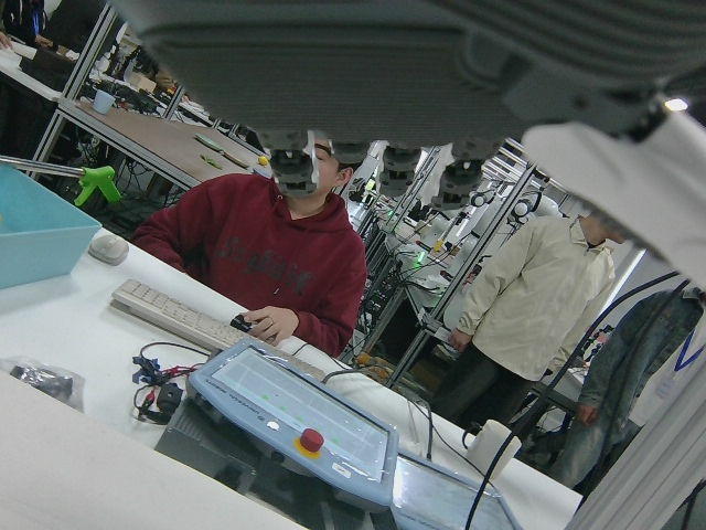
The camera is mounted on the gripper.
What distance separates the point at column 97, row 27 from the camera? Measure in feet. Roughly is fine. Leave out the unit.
7
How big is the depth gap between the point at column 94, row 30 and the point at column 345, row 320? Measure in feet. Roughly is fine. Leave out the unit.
2
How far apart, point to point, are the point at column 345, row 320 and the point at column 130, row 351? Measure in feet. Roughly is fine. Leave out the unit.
2
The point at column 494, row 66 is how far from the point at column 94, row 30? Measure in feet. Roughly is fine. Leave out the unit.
8
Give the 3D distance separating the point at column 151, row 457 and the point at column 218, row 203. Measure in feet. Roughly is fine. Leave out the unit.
3
